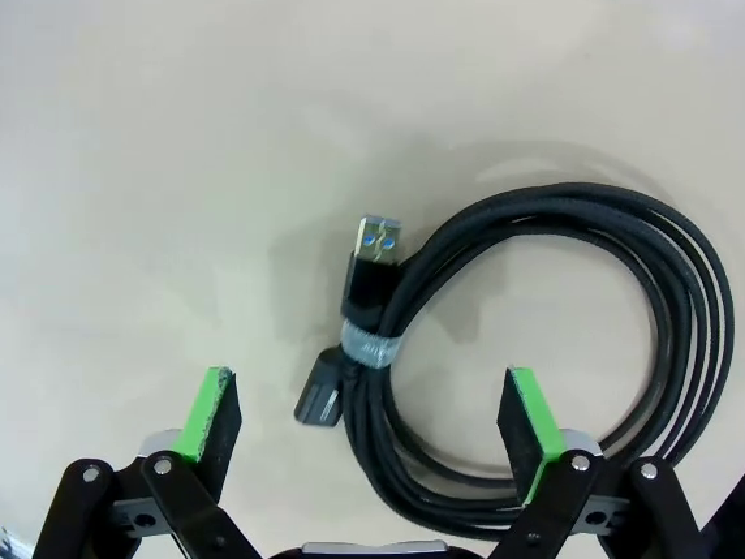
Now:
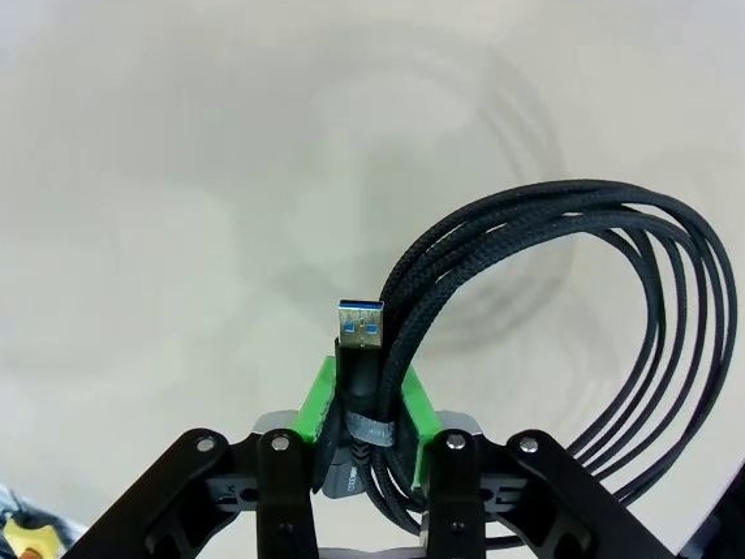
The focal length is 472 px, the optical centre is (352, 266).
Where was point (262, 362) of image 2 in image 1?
[28, 342]
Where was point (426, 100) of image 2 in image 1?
[140, 25]
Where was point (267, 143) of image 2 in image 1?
[5, 102]
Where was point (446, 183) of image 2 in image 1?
[164, 126]
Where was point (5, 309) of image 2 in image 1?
out of view
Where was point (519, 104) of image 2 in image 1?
[255, 9]
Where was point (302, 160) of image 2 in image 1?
[30, 116]
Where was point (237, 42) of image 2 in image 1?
out of view
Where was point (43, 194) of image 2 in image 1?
out of view
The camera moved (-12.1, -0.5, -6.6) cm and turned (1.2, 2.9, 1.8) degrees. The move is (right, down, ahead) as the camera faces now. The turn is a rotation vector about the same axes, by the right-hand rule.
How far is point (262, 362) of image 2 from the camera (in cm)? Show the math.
In image 1: (28, 342)
Lens distortion: too large to triangulate
Estimated depth ≈ 25.1 cm
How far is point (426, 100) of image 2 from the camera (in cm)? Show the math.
In image 1: (140, 25)
Lens distortion: too large to triangulate
Estimated depth ≈ 20.7 cm
